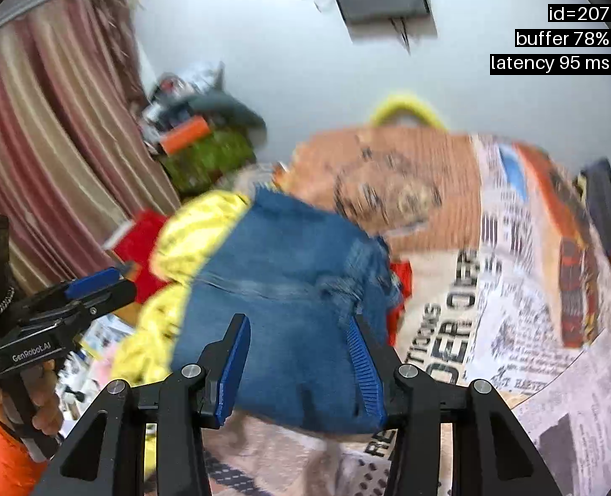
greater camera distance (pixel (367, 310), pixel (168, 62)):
pixel (168, 62)
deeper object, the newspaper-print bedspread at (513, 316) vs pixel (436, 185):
pixel (436, 185)
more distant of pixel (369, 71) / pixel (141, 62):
pixel (141, 62)
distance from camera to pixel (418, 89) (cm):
99.2
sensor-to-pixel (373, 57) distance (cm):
97.0
